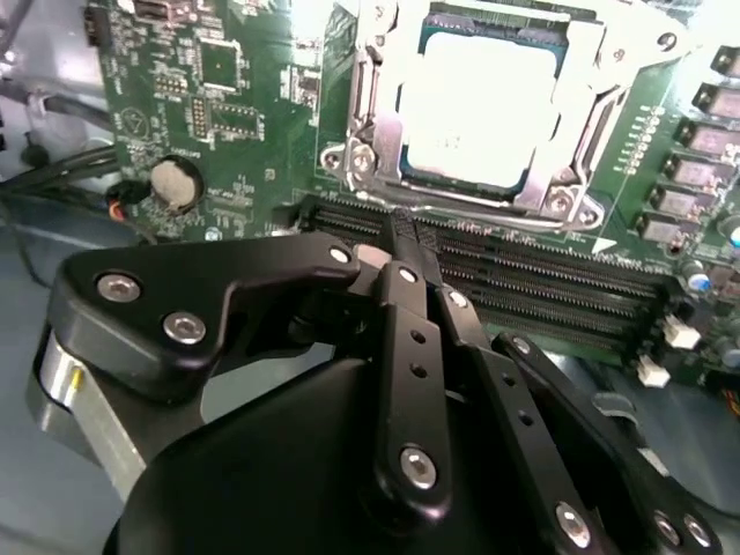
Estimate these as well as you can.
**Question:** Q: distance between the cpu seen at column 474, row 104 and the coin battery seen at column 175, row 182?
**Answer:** 12.2 cm.

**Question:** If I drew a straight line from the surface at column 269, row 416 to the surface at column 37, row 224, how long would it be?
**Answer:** 22.1 cm.

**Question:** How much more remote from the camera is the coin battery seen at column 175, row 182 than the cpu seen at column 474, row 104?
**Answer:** 4.6 cm.

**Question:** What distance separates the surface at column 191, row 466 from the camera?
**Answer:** 5.7 cm.

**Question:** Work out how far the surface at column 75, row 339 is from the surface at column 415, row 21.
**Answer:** 12.3 cm.

